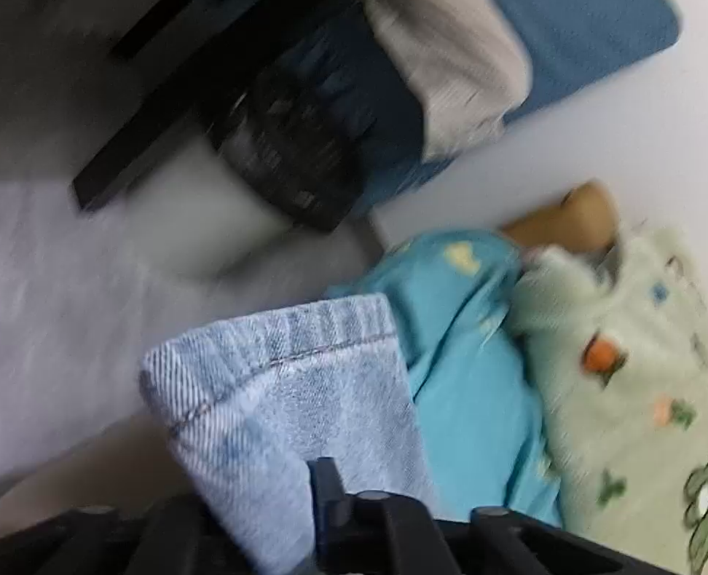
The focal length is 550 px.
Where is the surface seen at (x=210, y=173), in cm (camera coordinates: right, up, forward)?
(-15.7, 13.0, 58.3)

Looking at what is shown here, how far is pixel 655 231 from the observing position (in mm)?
838

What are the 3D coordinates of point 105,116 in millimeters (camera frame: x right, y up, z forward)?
(-356, 261, 708)

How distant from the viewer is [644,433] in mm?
507

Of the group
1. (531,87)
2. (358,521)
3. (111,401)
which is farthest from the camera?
(531,87)

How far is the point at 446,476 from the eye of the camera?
0.32m

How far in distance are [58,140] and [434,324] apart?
541 mm

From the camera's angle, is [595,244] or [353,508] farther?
[595,244]

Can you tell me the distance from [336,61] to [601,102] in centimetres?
56.5

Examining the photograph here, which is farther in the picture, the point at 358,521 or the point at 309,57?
the point at 309,57

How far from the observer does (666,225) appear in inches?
33.89

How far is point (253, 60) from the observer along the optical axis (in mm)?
482

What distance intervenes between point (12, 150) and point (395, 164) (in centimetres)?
49.2

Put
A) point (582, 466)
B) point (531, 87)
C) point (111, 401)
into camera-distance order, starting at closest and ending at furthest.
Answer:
point (582, 466) → point (111, 401) → point (531, 87)

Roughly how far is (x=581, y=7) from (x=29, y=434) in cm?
105.4

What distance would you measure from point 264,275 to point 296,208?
30.1cm

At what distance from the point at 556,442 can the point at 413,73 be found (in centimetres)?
43.1

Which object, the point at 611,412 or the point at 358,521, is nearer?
the point at 358,521

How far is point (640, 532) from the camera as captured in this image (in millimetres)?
479

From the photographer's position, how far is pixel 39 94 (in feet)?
2.02

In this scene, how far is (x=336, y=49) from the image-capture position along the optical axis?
2.189ft

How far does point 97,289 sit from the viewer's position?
0.59 meters

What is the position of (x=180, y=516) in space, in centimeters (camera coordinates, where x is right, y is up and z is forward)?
(-3.0, -4.0, 8.6)
